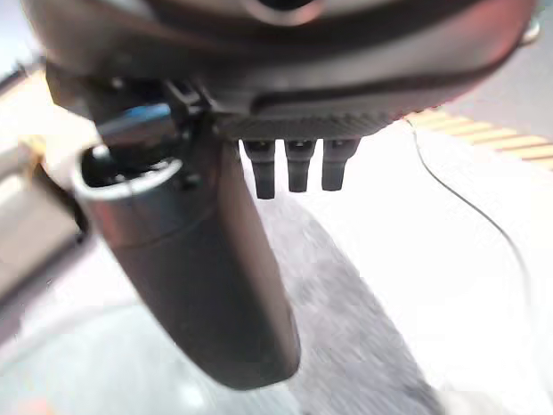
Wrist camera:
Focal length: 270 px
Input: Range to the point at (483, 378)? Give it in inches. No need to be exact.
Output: 11
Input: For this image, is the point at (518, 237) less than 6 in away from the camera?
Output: No
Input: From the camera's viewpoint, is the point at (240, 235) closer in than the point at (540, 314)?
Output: Yes
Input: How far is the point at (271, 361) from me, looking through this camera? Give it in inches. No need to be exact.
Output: 3
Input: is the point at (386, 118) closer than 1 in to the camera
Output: No
